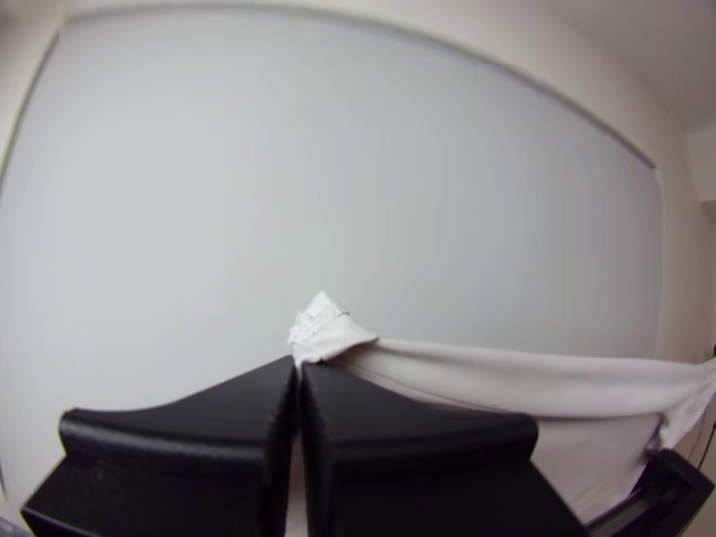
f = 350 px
> Give me the range from the camera to point <419, 88>. I need it in cm.
46.1cm
> Point <222, 103> — depth in cm?
38.6cm
> camera to point <110, 152> distance pls
I need it in cm.
34.5cm
> From where the camera stands, is point <367, 474> or point <224, 162> closer?
point <367, 474>
> How far off is point <222, 103> from point <110, 152> in cm?
16.4cm
> Check: point <196, 131> nearer than 80cm to camera? Return a boolean.
true
> Estimate, in the real 3D scene, the distance from point <367, 474> to point <224, 162>. I need it in cm.
41.3cm
> I want to know how far point <303, 225> is from the camera. I need it in cm.
40.5cm
